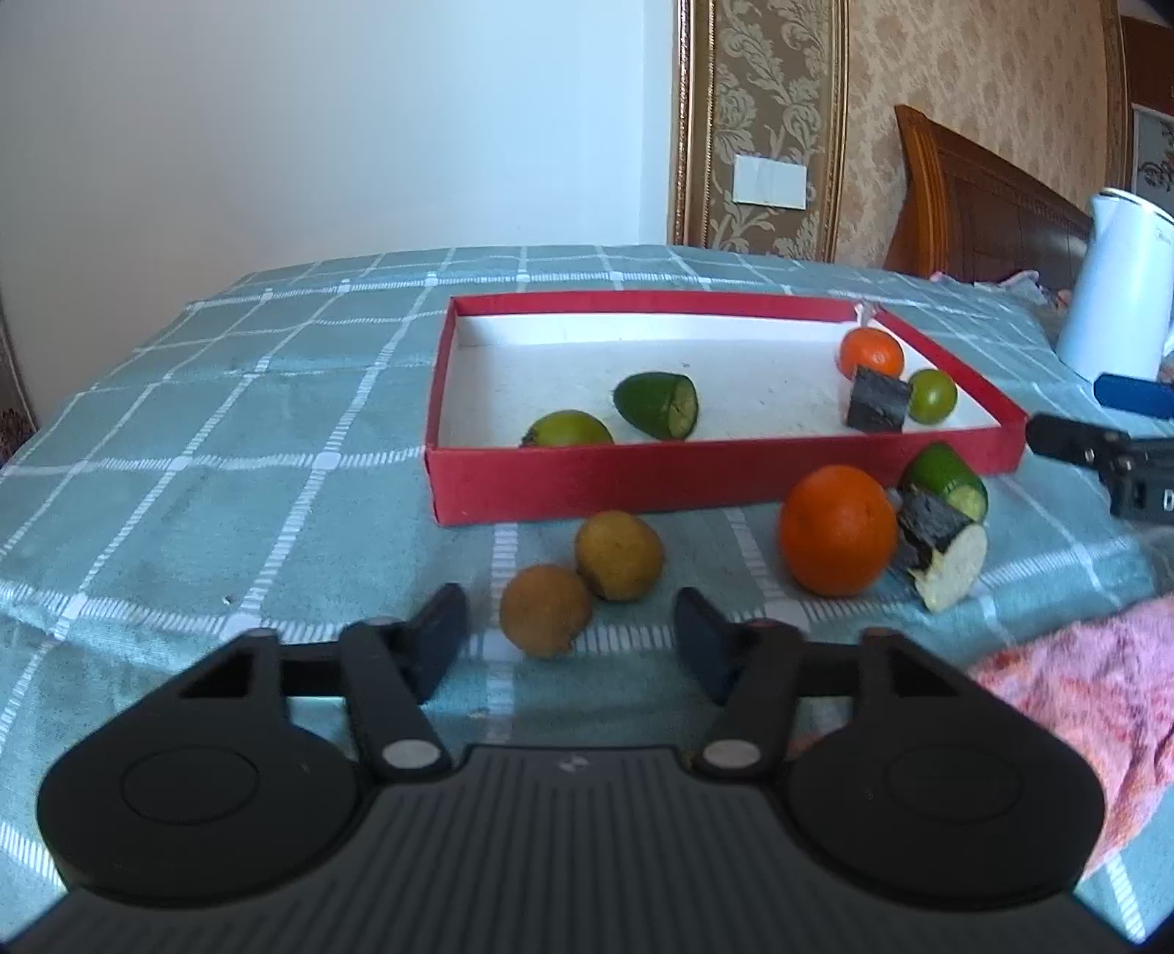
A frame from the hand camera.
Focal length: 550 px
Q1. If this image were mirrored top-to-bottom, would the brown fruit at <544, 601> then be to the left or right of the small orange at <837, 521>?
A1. left

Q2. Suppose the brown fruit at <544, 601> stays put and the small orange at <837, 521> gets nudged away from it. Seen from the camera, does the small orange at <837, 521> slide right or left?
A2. right

